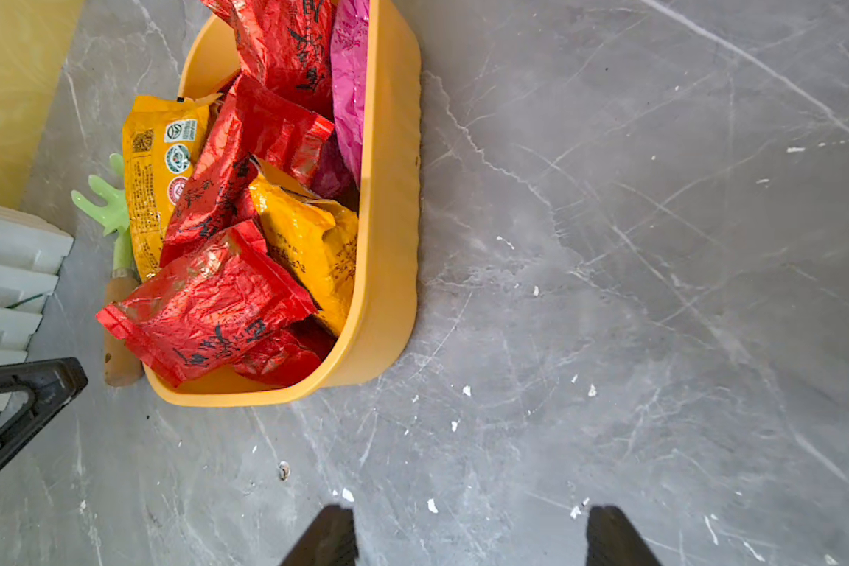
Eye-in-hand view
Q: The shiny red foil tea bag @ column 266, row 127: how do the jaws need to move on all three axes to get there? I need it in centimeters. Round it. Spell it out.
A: ten centimetres to the left, three centimetres up, nineteen centimetres forward
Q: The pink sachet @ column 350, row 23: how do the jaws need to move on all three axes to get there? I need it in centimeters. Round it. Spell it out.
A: seven centimetres to the left, seven centimetres up, twenty-five centimetres forward
